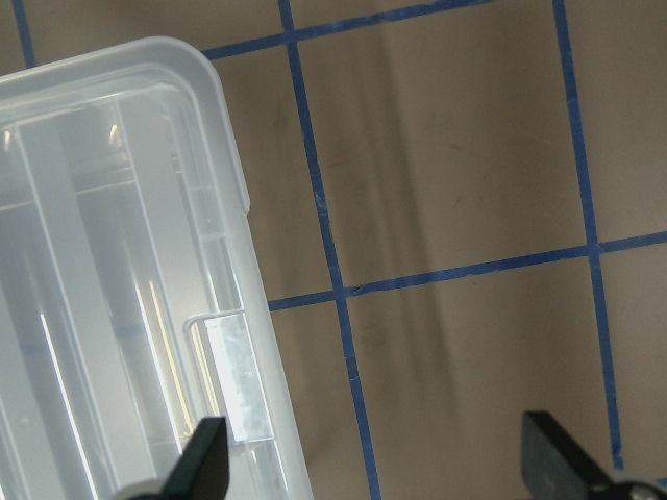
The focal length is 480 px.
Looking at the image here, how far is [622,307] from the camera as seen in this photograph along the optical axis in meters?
0.448

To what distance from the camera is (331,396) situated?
46.8cm

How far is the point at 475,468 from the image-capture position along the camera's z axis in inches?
18.56

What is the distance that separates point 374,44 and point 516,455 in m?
0.409

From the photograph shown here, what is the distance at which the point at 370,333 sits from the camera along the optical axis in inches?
18.11

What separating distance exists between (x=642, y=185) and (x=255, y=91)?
35.9cm

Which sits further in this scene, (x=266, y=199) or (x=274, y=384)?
(x=266, y=199)

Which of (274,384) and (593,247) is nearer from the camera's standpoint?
(274,384)

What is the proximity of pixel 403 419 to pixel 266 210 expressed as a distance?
239 millimetres

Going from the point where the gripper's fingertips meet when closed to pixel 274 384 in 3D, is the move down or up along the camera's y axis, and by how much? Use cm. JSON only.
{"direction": "down", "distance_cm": 2.5}

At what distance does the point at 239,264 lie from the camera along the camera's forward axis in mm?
287

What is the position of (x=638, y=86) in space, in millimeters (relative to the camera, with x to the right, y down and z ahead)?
(266, -144, 425)

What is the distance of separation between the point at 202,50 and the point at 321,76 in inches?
4.34

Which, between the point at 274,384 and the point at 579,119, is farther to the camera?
the point at 579,119

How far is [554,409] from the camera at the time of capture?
1.514 feet

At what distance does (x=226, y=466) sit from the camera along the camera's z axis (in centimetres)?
14.5

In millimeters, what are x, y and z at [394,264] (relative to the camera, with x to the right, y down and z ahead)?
(55, 13, 452)

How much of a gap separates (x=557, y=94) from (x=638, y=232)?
146 mm

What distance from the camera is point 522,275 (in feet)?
1.470

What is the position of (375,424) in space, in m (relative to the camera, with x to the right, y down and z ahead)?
(0.039, 0.169, 0.470)

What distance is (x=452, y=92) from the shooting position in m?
0.432

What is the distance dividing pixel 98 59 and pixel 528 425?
0.284 m

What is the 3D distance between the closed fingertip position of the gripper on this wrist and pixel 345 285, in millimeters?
297

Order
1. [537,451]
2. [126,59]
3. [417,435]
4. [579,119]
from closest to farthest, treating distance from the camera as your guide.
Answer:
[537,451] → [126,59] → [579,119] → [417,435]

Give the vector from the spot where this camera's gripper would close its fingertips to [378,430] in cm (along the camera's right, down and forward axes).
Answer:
(3.0, 11.8, 31.1)

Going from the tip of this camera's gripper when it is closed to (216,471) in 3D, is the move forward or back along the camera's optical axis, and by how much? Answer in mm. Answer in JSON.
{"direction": "back", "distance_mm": 28}

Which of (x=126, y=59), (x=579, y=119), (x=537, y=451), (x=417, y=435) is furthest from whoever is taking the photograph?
(x=417, y=435)
